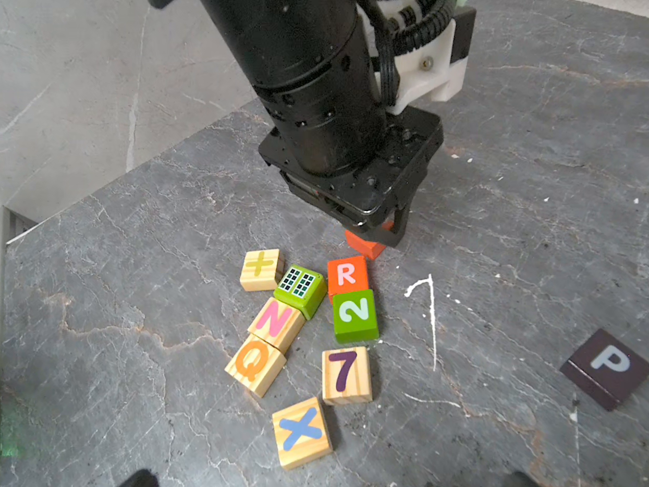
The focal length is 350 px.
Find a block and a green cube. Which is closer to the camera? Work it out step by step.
Block: pixel (302, 440), depth: about 20.4 cm
Green cube: pixel (354, 310), depth: about 24.0 cm
Comparison: 20.4 < 24.0
Closer: block
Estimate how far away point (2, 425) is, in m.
0.27
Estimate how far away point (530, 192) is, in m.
0.28
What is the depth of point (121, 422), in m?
0.25
